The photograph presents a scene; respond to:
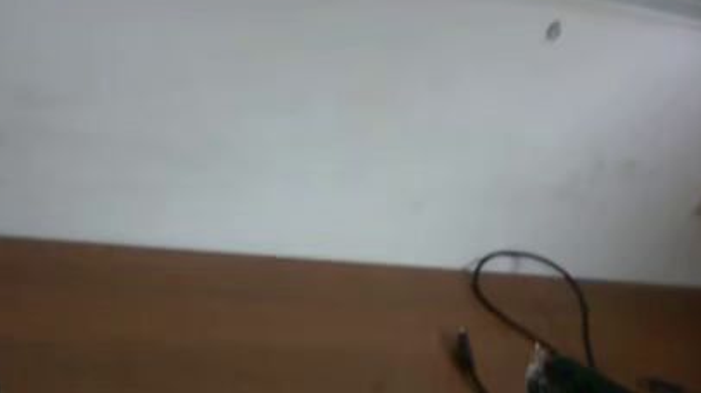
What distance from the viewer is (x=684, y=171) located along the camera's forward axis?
792 mm

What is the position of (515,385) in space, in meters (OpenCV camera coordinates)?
(0.175, 0.204, 0.638)

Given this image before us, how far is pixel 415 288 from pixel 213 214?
275 mm

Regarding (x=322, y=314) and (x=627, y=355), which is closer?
(x=322, y=314)

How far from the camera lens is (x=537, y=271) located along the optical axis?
83.0 centimetres

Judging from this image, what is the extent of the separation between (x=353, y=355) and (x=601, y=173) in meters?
0.40

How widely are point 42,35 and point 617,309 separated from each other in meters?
0.80

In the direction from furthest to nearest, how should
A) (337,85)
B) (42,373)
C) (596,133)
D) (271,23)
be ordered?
(596,133), (337,85), (271,23), (42,373)

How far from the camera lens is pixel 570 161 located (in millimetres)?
735

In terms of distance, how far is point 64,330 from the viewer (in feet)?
1.68

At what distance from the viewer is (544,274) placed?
32.98 inches

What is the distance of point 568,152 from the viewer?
0.73 metres

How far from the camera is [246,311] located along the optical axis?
24.04 inches

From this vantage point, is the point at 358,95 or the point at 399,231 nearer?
the point at 358,95

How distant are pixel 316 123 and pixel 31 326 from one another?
355mm

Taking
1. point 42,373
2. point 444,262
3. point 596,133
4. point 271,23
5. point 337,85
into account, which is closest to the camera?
point 42,373

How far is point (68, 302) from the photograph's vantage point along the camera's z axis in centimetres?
54.2

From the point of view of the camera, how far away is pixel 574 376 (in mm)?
92

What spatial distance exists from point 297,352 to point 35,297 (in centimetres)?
27.5

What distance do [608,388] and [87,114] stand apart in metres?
0.56

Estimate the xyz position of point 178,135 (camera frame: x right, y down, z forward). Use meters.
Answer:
(-0.184, -0.066, 0.581)

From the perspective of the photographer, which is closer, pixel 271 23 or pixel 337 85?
pixel 271 23

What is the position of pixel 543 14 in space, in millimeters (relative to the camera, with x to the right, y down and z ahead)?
(200, -193, 615)
